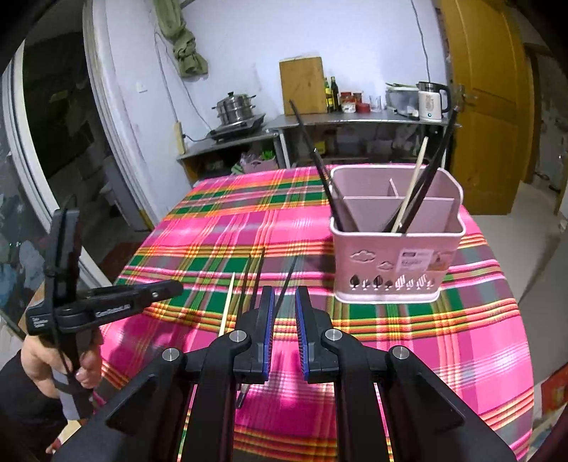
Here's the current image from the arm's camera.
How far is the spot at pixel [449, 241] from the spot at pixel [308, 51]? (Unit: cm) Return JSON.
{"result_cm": 164}

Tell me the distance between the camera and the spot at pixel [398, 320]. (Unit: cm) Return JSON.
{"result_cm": 22}

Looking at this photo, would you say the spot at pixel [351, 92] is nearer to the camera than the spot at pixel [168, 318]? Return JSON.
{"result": false}

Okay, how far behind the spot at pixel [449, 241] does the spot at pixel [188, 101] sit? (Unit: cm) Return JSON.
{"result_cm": 115}

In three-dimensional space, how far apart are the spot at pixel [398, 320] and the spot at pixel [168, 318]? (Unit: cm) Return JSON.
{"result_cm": 33}

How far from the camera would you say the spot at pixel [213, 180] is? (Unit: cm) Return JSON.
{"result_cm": 71}

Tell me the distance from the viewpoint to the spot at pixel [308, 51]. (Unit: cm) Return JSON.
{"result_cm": 112}

